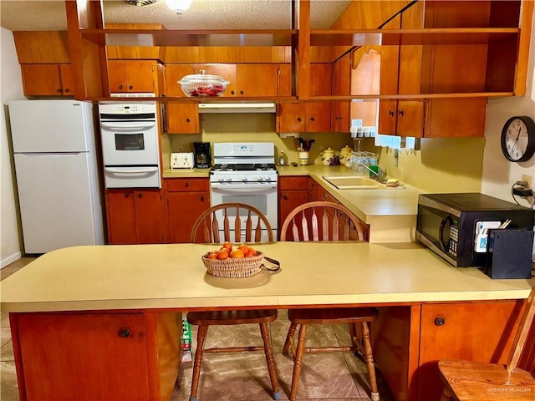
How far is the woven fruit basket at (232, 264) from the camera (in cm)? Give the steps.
Opposite edges: (204, 266), (263, 262)
Real size: about 23.6 cm
Size in the image = sqrt((263 - 204)^2 + (266 - 262)^2) = 59 px
Focal length: about 410 px
Depth = focal length * real size / size in the image = 410 * 23.6 / 59 = 164.0 cm
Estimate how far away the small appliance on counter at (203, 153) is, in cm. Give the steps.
Opposite edges: (201, 141), (203, 168)
Real size: about 31.3 cm
Size in the image = sqrt((203 - 201)^2 + (168 - 141)^2) = 27 px
Depth = focal length * real size / size in the image = 410 * 31.3 / 27 = 475.3 cm
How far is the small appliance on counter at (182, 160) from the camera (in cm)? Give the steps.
Opposite edges: (170, 160), (194, 160)
Real size: about 27.8 cm
Size in the image = 194 - 170 = 24 px
Depth = focal length * real size / size in the image = 410 * 27.8 / 24 = 474.9 cm
